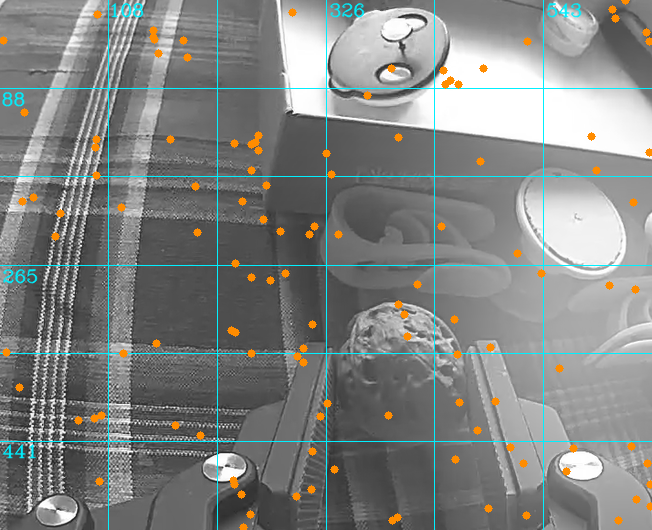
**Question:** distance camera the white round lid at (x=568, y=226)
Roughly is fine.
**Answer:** 133 mm

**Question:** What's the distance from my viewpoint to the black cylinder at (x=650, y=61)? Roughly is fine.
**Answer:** 231 mm

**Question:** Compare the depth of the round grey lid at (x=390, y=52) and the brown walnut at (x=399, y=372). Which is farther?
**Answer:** the round grey lid

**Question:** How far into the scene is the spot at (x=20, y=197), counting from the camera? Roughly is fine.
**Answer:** 139 mm

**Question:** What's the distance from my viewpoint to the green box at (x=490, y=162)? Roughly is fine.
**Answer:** 139 mm

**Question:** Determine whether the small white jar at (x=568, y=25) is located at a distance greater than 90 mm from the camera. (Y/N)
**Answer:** Y

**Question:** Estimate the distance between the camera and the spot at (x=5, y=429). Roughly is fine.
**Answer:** 108 mm

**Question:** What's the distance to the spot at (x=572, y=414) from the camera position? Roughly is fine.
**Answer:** 139 mm

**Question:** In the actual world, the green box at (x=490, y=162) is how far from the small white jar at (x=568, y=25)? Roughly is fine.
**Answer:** 139 mm

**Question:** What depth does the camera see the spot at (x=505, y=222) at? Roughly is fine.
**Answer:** 152 mm

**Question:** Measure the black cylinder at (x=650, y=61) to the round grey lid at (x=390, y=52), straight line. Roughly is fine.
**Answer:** 154 mm

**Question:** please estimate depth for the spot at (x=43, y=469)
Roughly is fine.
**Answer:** 106 mm

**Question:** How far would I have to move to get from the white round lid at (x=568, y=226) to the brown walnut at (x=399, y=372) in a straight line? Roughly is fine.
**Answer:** 61 mm

